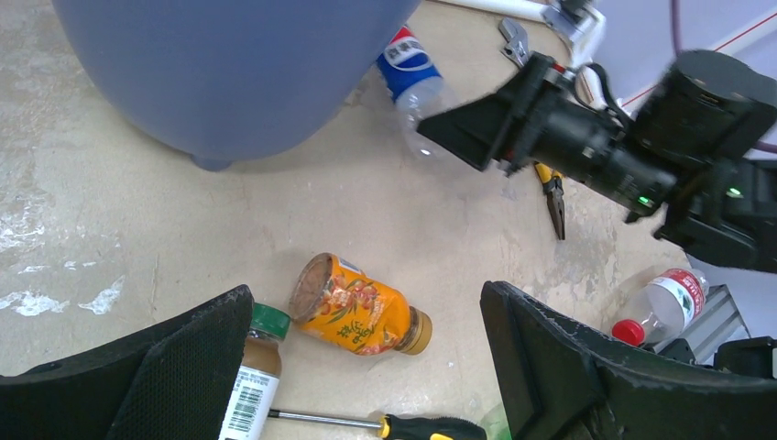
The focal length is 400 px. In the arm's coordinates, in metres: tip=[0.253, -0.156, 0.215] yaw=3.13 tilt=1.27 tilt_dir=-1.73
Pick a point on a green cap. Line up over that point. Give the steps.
Green cap: at (270, 321)
Spot straight below the gripper: (279, 335)
Offset right in the picture ≈ -0.008 m
Offset up in the picture ≈ 0.009 m
Picture right, in the arm's axes = (cos(yaw), sin(yaw)) = (cos(3.13), sin(3.13)) = (-1.000, 0.012)
Picture up, in the arm's axes = (-sin(yaw), cos(yaw)) = (-0.012, -1.000)
Move = offset right × picture right + offset up × picture up = -0.008 × (-1.000, 0.012) + 0.009 × (-0.012, -1.000) = (0.008, -0.009) m
Goal = tip + move = (0.253, -0.156) + (0.008, -0.009) = (0.261, -0.165) m
Length of the move = √(0.008² + (-0.009)²) = 0.012 m
Already lined up (within 0.02 m)? 0.012 < 0.02, so yes
